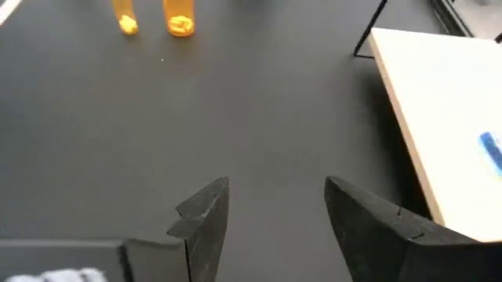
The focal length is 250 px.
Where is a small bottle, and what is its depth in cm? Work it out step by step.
Position in the image: (178, 30)
Opposite edges: (165, 18), (194, 16)
Span in the image = sqrt((194 - 165)^2 + (18 - 16)^2) = 29 px
Actual span ≈ 3.9 cm
Depth = focal length * actual span / span in the image = 250 * 3.9 / 29 = 33.6 cm
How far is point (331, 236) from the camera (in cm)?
24.6
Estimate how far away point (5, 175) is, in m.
0.239
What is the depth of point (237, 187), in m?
0.260
